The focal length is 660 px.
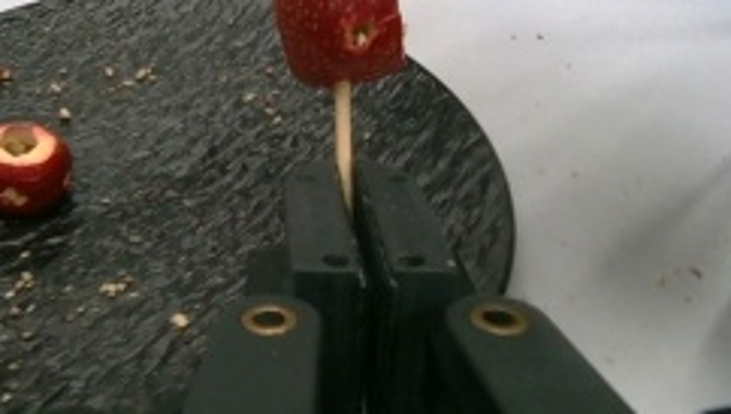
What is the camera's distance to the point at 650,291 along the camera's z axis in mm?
231

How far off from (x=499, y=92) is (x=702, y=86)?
0.356ft

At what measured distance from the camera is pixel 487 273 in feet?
0.634

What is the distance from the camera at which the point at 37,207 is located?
0.183m

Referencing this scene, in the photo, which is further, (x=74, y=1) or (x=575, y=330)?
(x=74, y=1)

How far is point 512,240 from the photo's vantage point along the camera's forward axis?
0.203 m

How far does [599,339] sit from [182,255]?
12.9cm

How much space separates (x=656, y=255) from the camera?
0.245 metres

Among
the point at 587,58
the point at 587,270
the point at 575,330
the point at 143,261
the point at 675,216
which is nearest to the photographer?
the point at 143,261

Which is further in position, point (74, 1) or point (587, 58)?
point (587, 58)

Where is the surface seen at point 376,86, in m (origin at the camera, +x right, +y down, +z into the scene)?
(0.003, -0.047, 0.257)

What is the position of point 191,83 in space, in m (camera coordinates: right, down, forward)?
(-0.067, -0.048, 0.245)

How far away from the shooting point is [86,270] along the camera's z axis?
0.177 meters

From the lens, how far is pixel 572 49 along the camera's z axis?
1.124 ft

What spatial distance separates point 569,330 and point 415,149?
76mm

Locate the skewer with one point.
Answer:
(339, 137)

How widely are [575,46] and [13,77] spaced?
26.5 centimetres

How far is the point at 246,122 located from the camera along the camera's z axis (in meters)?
0.237
